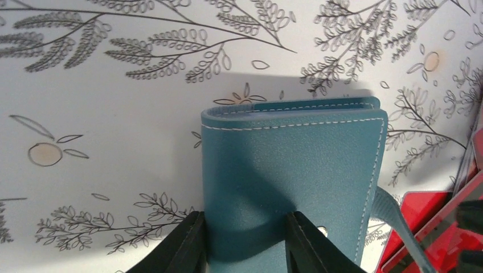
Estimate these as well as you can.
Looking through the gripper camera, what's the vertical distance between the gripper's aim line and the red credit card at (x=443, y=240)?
In the tool frame, the red credit card at (x=443, y=240)'s up/down displacement from the approach line is 4.2cm down.
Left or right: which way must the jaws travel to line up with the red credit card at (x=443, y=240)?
In the photo, the red credit card at (x=443, y=240) is found to the right of the gripper.
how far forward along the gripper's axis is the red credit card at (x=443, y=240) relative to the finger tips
The forward offset of the red credit card at (x=443, y=240) from the gripper's fingertips along the approach axis is 3.1cm.
